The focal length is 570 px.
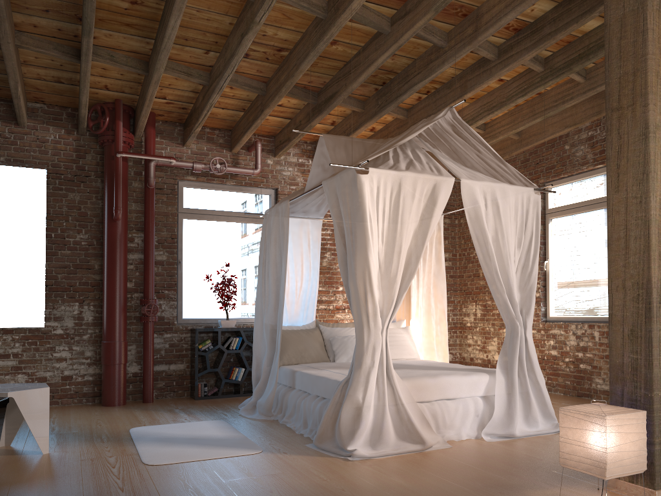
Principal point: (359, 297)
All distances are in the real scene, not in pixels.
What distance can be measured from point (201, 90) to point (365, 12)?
228cm

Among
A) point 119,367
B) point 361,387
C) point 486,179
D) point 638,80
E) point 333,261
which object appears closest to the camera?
point 638,80

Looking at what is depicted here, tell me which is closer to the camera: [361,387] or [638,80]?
[638,80]

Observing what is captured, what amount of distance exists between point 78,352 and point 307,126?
144 inches

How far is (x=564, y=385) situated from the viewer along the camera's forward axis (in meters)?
6.95

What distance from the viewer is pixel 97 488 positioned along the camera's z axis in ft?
11.0

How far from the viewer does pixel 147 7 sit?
15.1 feet

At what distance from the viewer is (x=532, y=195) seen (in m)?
4.91

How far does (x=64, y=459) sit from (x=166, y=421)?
1.42 m

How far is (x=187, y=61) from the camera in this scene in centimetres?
550

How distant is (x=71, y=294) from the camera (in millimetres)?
6440

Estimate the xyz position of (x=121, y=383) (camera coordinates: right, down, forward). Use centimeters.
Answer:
(-265, 96, 638)

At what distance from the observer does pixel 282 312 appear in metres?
5.43

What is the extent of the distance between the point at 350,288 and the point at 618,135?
6.73ft

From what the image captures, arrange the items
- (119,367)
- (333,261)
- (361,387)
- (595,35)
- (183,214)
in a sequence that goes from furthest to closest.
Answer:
(333,261)
(183,214)
(119,367)
(595,35)
(361,387)

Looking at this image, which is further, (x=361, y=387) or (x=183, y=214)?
(x=183, y=214)

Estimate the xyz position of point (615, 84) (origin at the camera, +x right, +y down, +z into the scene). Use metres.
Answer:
(1.46, -1.22, 3.26)

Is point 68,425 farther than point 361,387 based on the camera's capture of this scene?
Yes

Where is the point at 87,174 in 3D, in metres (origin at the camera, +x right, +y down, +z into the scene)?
(-3.13, -1.42, 6.55)

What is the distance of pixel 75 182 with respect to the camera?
21.3 feet

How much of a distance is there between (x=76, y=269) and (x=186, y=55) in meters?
2.75

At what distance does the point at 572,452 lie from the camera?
3.05 metres

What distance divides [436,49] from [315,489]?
405 cm
